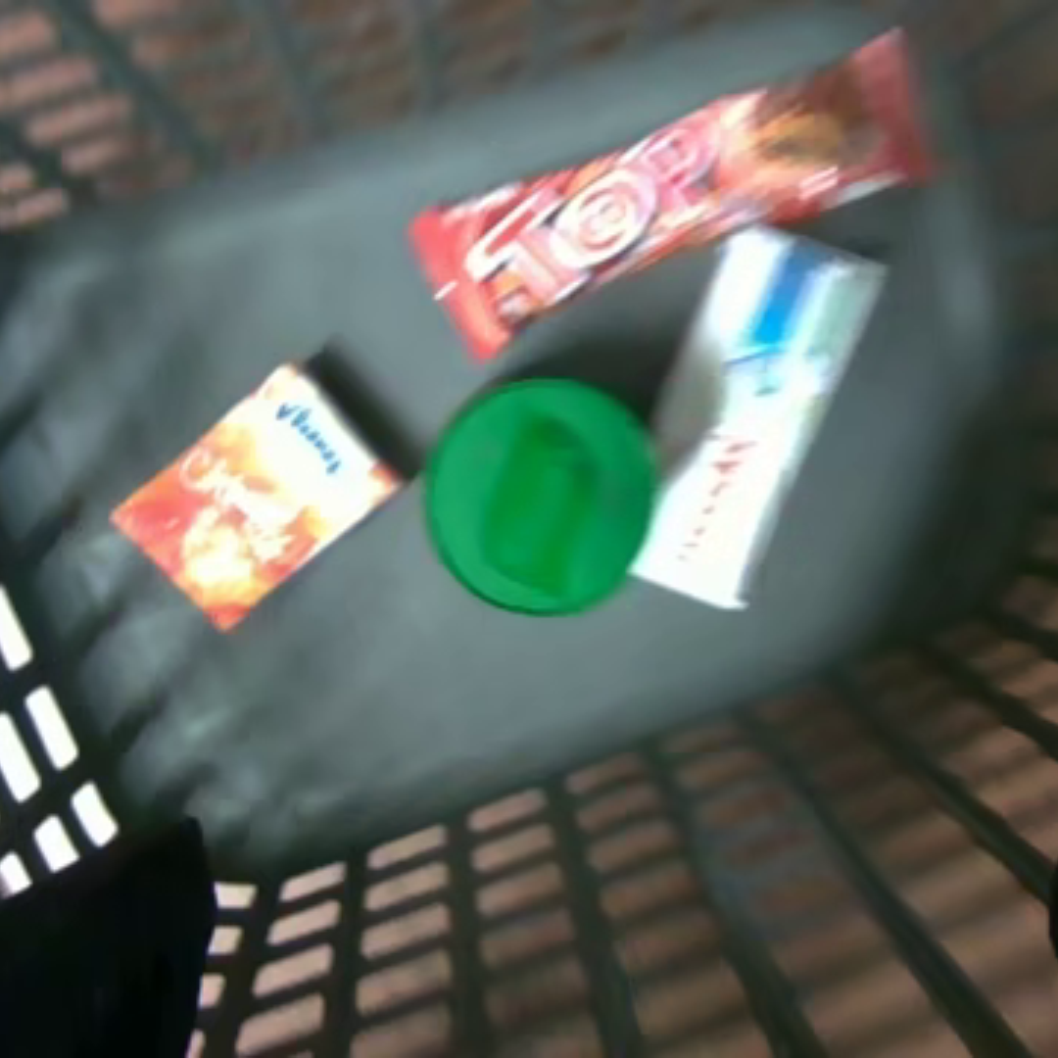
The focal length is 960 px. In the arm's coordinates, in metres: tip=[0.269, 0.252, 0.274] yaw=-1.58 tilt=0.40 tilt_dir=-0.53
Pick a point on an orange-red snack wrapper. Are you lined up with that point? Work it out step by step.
Orange-red snack wrapper: pixel (277, 483)
Going straight down, the gripper lands at: (503, 583)
Error right in the picture: about -0.065 m
Error up in the picture: about 0.024 m
Picture right, in the arm's axes = (cos(yaw), sin(yaw)) = (cos(-1.58), sin(-1.58)) = (-0.009, -1.000)
Picture up, in the arm's axes = (-sin(yaw), cos(yaw)) = (1.000, -0.009)
Move = error right * picture right + error up * picture up = -0.065 * (-0.009, -1.000) + 0.024 * (1.000, -0.009) = (0.025, 0.065) m
New position = tip + move = (0.269, 0.252) + (0.025, 0.065) = (0.294, 0.317) m
Length of the move = sqrt(0.025^2 + 0.065^2) = 0.070 m
Lined up (within 0.02 m)? 0.070 >= 0.02, so no
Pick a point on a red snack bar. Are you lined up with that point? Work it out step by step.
Red snack bar: pixel (780, 151)
Going straight down, the gripper lands at: (503, 583)
Error right in the picture: about 0.099 m
Error up in the picture: about 0.136 m
Picture right, in the arm's axes = (cos(yaw), sin(yaw)) = (cos(-1.58), sin(-1.58)) = (-0.009, -1.000)
Picture up, in the arm's axes = (-sin(yaw), cos(yaw)) = (1.000, -0.009)
Move = error right * picture right + error up * picture up = 0.099 * (-0.009, -1.000) + 0.136 * (1.000, -0.009) = (0.135, -0.100) m
New position = tip + move = (0.269, 0.252) + (0.135, -0.100) = (0.404, 0.152) m
Length of the move = sqrt(0.135^2 + (-0.100)^2) = 0.168 m
Lined up (within 0.02 m)? 0.168 >= 0.02, so no
